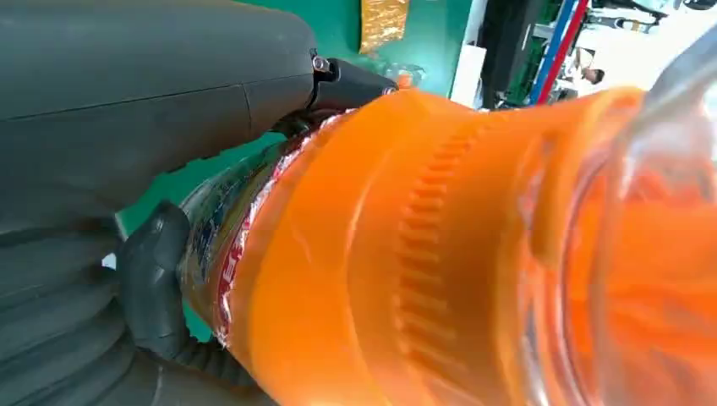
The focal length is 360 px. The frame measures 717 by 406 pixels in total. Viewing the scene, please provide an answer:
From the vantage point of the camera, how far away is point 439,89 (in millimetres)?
800

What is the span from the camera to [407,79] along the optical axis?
1.827ft
